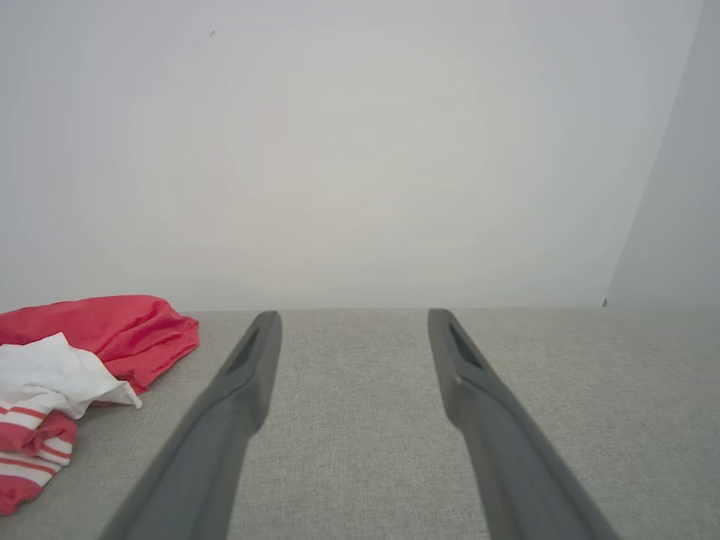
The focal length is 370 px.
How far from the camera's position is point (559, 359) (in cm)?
37.2

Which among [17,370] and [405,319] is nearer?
[17,370]

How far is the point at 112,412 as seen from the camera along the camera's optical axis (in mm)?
303

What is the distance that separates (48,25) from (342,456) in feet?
2.04

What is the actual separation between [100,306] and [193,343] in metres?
0.10

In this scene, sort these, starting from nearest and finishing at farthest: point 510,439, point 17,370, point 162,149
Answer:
point 510,439, point 17,370, point 162,149

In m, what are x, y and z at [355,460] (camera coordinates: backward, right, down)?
(-0.263, -0.004, 0.135)

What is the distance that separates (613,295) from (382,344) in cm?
64.5

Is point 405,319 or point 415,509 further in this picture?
point 405,319

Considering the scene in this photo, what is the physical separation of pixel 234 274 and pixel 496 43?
55.4 cm

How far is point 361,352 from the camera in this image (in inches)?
14.84

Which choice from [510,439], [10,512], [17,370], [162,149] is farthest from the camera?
[162,149]

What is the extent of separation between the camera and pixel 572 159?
637mm

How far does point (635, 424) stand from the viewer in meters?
0.30

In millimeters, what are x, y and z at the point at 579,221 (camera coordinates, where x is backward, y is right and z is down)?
(-693, 416, -92)

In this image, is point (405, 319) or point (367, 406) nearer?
point (367, 406)

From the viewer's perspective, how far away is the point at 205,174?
556mm

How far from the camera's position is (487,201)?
648mm

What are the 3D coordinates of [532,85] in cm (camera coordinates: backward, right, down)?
(-57.2, 27.4, -29.3)

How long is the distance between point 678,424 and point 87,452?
1.530ft

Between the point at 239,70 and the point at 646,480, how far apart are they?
0.61 meters

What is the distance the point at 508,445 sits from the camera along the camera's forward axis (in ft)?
0.21

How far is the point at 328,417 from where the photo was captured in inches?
11.76
